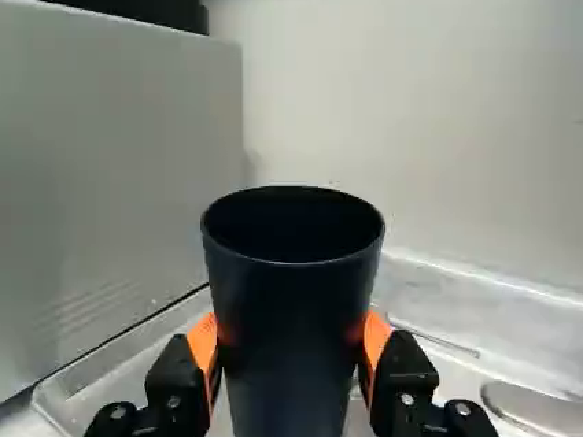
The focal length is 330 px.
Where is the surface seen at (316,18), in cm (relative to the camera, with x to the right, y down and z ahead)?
(2.9, -24.2, 43.5)

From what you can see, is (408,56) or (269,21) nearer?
(408,56)

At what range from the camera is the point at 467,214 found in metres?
0.397

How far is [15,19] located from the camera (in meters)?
0.226

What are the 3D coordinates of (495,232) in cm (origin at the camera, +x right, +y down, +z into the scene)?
(23.7, 1.7, 38.5)

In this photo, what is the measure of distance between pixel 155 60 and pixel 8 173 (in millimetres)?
161

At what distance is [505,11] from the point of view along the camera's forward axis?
34.1 centimetres

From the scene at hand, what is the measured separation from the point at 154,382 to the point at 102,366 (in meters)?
0.268

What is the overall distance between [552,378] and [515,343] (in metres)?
0.051

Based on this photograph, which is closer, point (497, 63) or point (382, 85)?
point (497, 63)

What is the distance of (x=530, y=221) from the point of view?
1.202ft

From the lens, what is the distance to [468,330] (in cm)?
39.4

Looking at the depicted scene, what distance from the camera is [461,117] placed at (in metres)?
0.379

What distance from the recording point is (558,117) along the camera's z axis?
1.104ft

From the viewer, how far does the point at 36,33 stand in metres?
0.238

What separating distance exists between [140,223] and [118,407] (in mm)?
243

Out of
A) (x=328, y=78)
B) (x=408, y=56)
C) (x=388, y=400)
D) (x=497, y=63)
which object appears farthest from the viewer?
(x=328, y=78)
